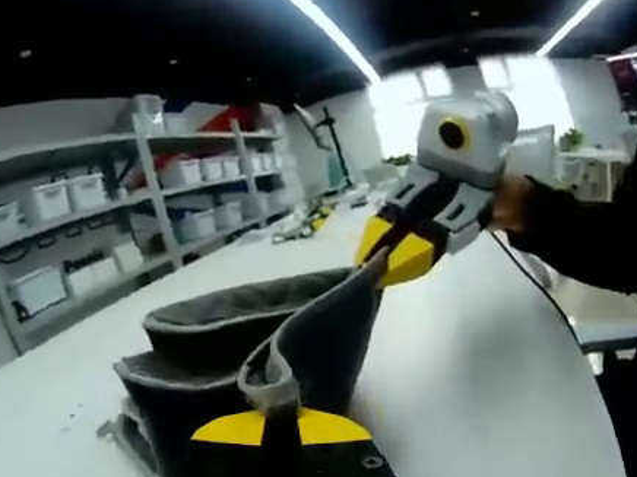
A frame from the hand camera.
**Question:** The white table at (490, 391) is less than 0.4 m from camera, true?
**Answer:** yes

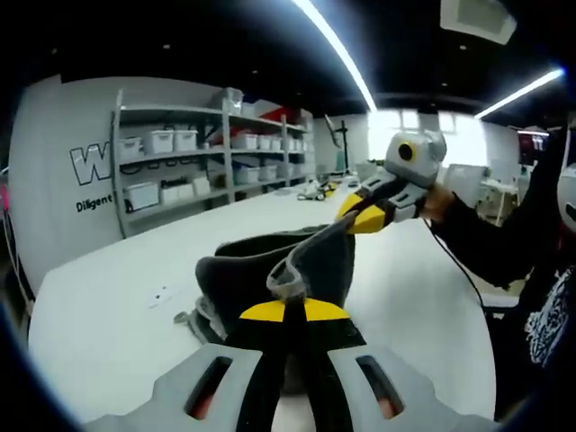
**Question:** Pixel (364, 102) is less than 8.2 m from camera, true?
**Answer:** yes

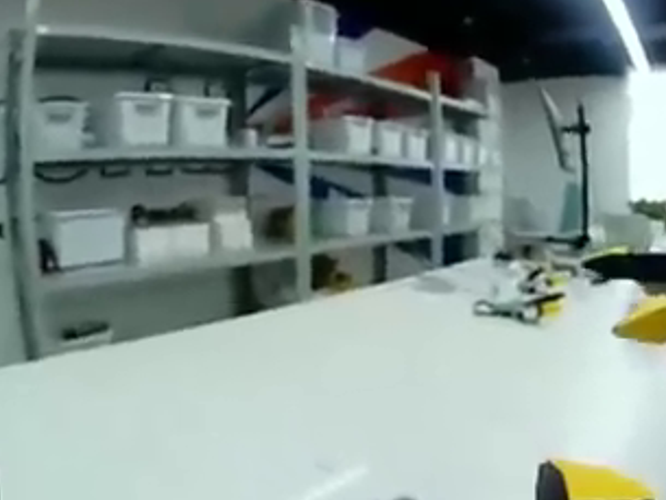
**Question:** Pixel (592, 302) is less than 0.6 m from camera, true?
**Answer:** no

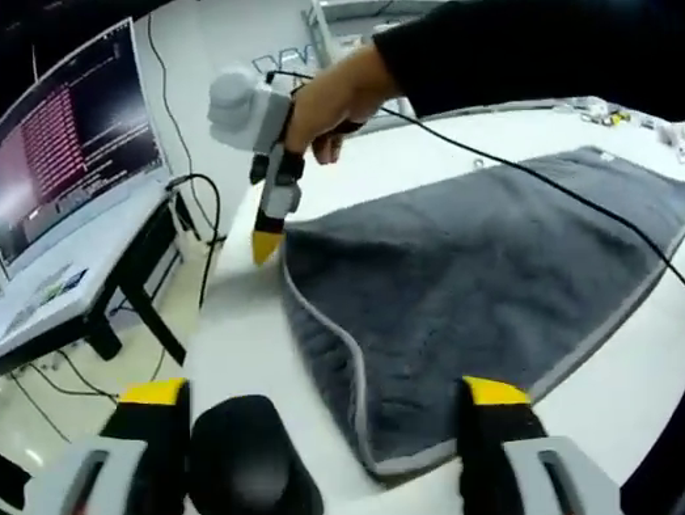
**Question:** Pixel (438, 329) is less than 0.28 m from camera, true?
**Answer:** yes

